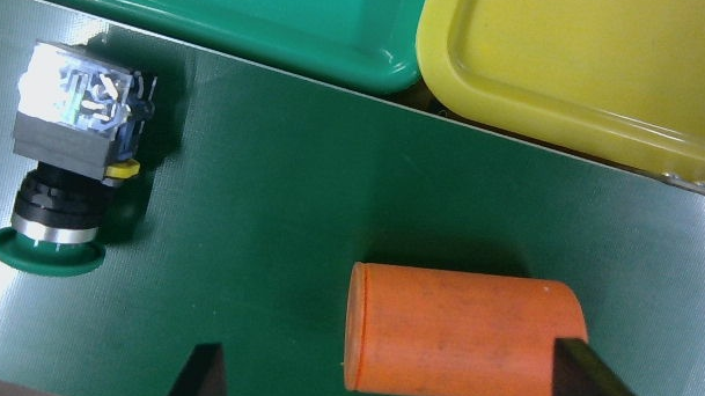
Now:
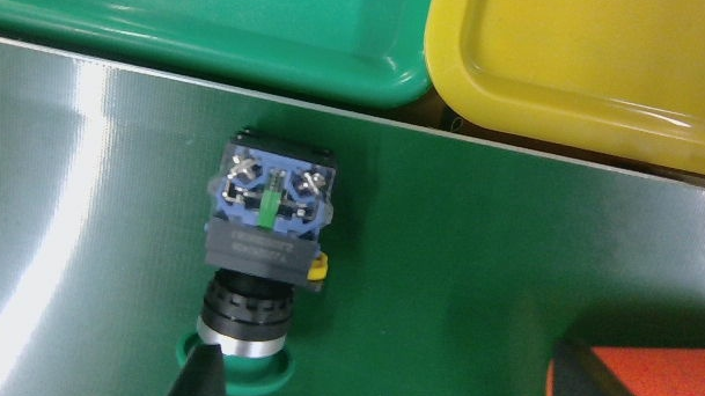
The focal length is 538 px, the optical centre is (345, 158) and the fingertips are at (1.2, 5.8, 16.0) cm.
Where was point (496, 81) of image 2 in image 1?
[479, 79]
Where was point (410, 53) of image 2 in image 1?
[403, 48]
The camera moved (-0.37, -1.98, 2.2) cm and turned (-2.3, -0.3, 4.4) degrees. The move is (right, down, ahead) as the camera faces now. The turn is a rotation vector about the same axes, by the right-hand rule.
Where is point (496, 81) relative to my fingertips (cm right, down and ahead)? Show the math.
Same point in image 1: (479, 79)
Lens distortion: small
Corrected for the turn = (479, 79) rotated by (2.3, 0.3, -4.4) degrees = (476, 46)
Disparity in y = 46 - 81 = -35 px
Pixels from centre = 46 - 158 = -112 px
Depth = (focal length × move down - pixels from centre × move ahead) / disparity = (538 × (-1.98) - (-112) × 2.2) / (-35) = (-1065.24 - (-246.4)) / (-35) = -818.84 / (-35) = 23.4 cm
Right of the camera = (x - centre x) × depth / focal length = (496 - 345) × 23.4 / 538 = 6.6 cm
Down from the camera = (y - centre y) × depth / focal length = (81 - 158) × 23.4 / 538 = -3.3 cm
Offset = (right, down, depth) - fingertips = (6.6, -3.3, 23.4) - (1.2, 5.8, 16.0) = (5.4, -9.1, 7.4) cm
Between the fingers? no
